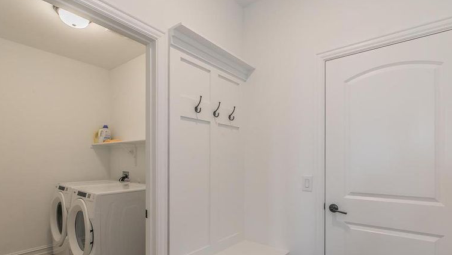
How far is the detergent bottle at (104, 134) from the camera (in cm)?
338.1
